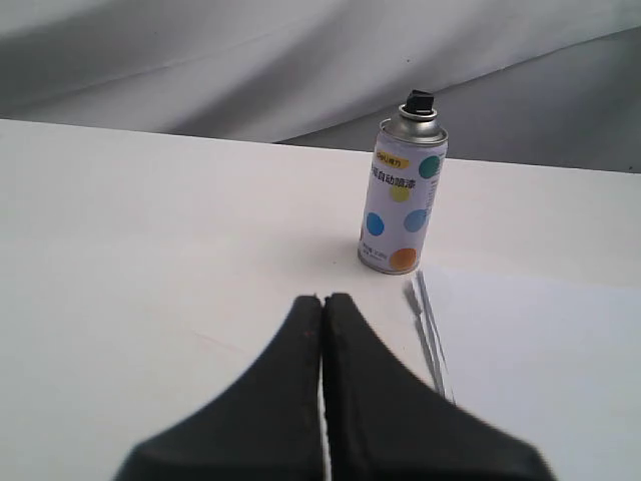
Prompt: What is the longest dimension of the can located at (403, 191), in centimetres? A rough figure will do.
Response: It measures roughly 16 cm.

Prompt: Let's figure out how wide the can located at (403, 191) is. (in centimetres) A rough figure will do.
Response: 6 cm

